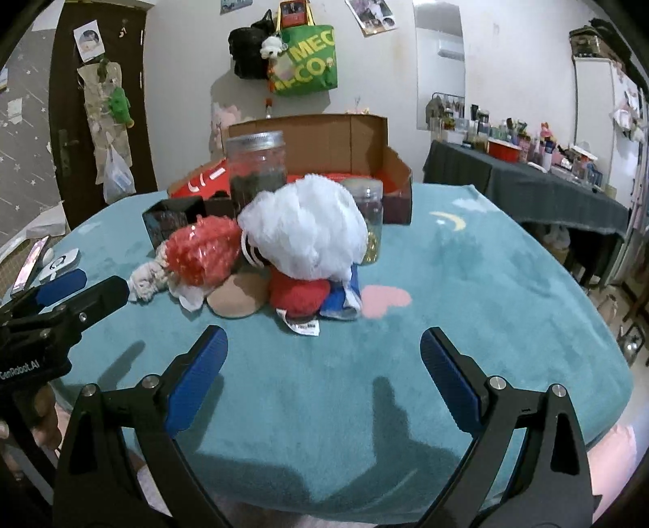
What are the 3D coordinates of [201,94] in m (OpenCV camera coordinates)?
(-0.727, -0.993, 1.144)

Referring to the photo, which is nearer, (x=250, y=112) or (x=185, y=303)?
(x=185, y=303)

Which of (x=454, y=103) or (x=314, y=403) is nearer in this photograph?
(x=314, y=403)

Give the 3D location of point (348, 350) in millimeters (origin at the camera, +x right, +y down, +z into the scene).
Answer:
(17, 60, 157)

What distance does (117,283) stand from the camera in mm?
109

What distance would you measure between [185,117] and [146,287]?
1553 millimetres

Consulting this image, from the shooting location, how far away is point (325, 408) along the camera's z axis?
122mm

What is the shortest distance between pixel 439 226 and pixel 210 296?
0.953ft

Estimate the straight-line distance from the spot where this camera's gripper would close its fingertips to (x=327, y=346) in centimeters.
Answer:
3.8

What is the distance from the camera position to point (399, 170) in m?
0.34

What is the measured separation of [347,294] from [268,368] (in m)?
0.08

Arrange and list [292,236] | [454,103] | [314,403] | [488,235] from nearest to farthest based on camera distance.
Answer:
[314,403] → [292,236] → [488,235] → [454,103]

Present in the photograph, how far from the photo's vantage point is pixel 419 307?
0.615ft

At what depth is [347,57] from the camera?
39.40 inches

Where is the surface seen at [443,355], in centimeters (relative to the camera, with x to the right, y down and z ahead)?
(4.8, 3.7, 8.4)

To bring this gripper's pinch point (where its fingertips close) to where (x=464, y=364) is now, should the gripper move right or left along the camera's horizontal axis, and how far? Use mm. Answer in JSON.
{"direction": "right", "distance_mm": 50}

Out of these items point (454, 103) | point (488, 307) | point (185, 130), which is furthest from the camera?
point (185, 130)

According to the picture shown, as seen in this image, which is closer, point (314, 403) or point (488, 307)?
point (314, 403)

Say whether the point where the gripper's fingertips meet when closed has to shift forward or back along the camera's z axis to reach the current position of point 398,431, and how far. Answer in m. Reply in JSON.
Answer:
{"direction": "back", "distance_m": 0.024}

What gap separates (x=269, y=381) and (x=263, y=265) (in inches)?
3.42

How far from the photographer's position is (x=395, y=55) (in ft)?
3.14

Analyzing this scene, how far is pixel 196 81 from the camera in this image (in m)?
1.09

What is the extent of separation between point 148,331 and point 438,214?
39.4cm

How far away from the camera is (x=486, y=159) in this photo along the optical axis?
723 millimetres

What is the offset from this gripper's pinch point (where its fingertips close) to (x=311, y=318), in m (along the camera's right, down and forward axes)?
(-0.009, 0.007, 0.053)

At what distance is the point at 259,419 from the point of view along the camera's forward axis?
11.5 centimetres
